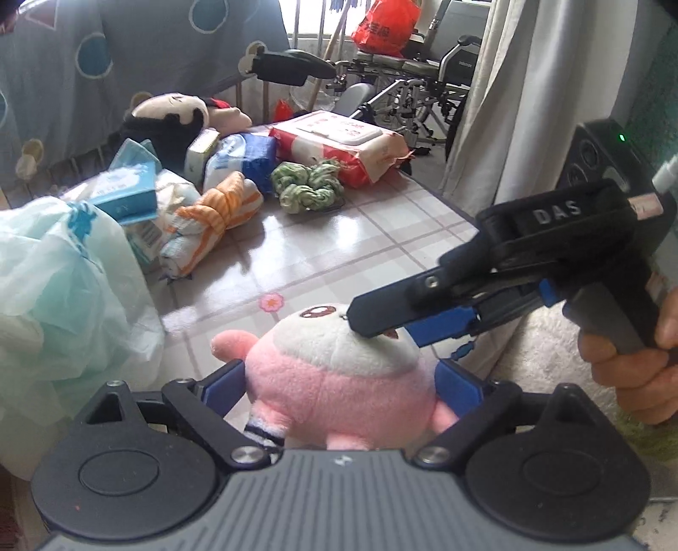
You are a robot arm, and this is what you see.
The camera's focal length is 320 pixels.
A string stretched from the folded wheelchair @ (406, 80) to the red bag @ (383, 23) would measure 371 mm.
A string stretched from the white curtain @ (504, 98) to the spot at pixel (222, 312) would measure 1008 mm.
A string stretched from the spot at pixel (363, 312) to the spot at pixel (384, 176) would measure 338 mm.
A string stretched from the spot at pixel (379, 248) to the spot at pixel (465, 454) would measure 262 mm.
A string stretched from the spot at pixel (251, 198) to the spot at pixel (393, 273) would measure 160 mm.
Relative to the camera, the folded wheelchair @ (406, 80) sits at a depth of 872 mm.
